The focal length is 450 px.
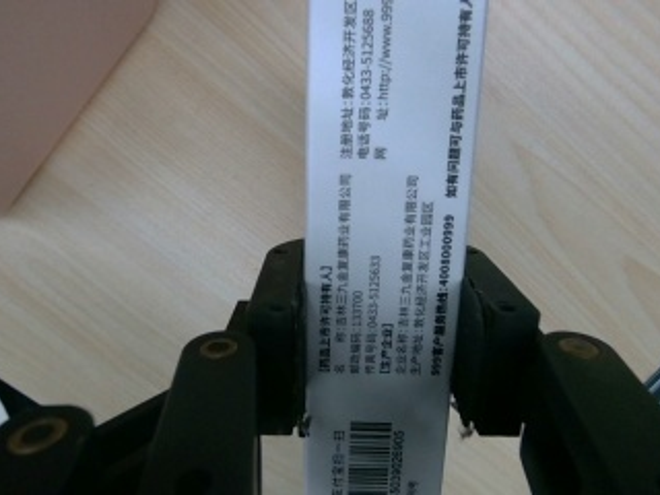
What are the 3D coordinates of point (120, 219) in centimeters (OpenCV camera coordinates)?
(-10.1, -1.4, 21.7)

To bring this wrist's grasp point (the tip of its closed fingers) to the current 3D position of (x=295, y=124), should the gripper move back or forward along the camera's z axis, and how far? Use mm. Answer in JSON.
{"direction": "forward", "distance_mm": 98}

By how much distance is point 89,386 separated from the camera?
235 mm

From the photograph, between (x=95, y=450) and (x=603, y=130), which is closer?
(x=95, y=450)

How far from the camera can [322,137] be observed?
3.07 inches

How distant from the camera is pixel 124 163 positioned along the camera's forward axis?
0.696ft

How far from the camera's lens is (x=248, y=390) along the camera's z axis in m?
0.060

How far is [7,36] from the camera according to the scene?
0.431 ft

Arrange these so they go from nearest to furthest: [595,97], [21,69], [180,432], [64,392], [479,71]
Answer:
[180,432], [479,71], [21,69], [595,97], [64,392]

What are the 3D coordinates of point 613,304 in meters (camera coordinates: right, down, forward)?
(0.147, 0.029, 0.231)

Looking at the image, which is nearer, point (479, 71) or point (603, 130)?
point (479, 71)

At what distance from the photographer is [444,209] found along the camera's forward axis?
81mm

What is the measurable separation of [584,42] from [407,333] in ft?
0.638

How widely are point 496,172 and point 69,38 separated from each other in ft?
0.610

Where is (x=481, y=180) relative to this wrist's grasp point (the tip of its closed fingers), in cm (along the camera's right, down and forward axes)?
(6.4, -3.9, 10.5)

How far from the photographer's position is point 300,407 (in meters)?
0.083

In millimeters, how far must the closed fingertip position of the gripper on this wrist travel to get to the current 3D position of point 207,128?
133

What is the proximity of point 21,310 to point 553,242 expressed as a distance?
27.0 cm

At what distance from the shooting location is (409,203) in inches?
3.17

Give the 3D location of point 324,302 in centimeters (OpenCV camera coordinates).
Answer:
(-0.1, 1.0, 8.4)

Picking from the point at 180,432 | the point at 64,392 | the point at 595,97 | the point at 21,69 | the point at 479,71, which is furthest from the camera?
the point at 64,392

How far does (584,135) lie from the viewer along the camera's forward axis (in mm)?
214

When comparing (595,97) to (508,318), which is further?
(595,97)

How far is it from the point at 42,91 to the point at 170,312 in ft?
0.369

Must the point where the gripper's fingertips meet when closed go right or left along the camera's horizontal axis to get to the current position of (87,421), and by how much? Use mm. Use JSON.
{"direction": "left", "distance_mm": 40}

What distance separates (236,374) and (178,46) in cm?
18.5

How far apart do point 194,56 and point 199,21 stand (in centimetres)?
1.5
